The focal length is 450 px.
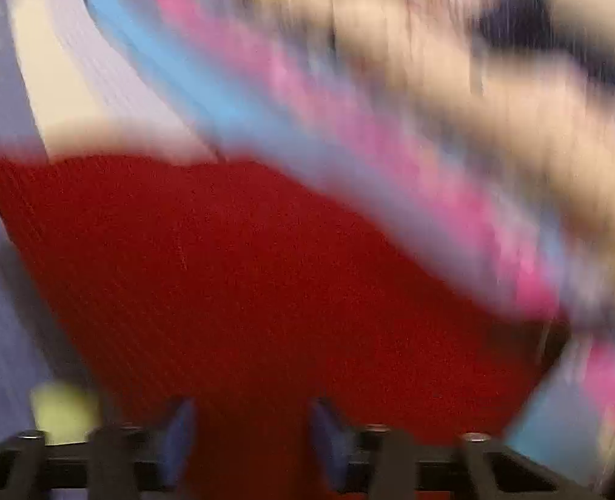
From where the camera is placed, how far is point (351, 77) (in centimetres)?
94.0

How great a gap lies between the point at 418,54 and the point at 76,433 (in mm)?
951

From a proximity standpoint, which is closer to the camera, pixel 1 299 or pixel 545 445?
pixel 1 299

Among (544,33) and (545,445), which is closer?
(545,445)

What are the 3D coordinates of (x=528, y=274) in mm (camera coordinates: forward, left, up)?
(508, -272, -24)

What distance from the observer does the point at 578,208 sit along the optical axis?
2.325 ft

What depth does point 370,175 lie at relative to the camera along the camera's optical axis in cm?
55.1

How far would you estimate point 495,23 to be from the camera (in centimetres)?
106.1

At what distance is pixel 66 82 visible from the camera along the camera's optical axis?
20.82 inches

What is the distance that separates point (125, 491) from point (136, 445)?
0.018 m

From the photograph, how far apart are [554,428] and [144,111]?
0.554 meters

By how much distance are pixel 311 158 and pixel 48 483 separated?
494mm

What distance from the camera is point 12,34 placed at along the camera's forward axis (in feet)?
2.148

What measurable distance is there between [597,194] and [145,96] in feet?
2.425

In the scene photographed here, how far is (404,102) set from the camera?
3.073 feet

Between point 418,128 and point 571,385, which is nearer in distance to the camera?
point 571,385

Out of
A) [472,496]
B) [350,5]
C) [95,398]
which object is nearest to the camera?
[472,496]

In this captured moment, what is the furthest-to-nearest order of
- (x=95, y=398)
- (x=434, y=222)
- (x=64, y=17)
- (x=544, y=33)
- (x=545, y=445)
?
(x=544, y=33), (x=64, y=17), (x=434, y=222), (x=545, y=445), (x=95, y=398)

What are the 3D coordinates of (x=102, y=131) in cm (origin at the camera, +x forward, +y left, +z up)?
(44.8, 21.9, 13.5)

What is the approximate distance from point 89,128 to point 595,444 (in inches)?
23.94

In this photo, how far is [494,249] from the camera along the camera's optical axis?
0.520 m

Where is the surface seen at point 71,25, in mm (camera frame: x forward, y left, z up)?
(752, 460, 475)

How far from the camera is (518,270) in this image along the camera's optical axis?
504mm
